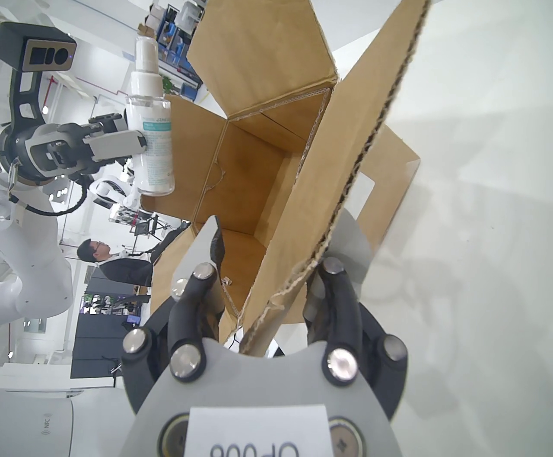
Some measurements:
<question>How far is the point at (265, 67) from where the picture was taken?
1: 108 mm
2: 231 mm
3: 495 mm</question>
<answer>2</answer>
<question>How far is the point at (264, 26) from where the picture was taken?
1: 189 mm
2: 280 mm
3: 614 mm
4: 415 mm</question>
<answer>1</answer>
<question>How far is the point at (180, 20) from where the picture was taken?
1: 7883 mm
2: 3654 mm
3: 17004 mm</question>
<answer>2</answer>
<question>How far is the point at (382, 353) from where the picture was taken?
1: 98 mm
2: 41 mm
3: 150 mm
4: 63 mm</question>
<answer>4</answer>
